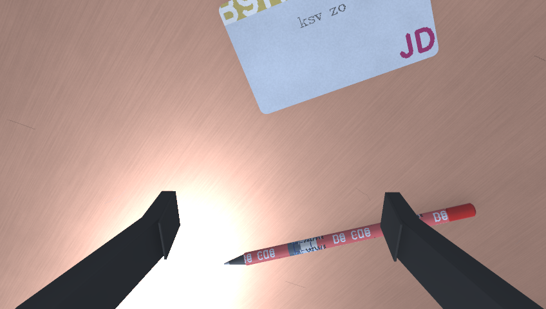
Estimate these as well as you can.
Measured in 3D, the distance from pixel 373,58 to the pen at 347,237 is 9.9 centimetres.
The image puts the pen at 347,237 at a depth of 20.9 centimetres.
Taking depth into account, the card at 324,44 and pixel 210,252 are 14.0 centimetres apart.
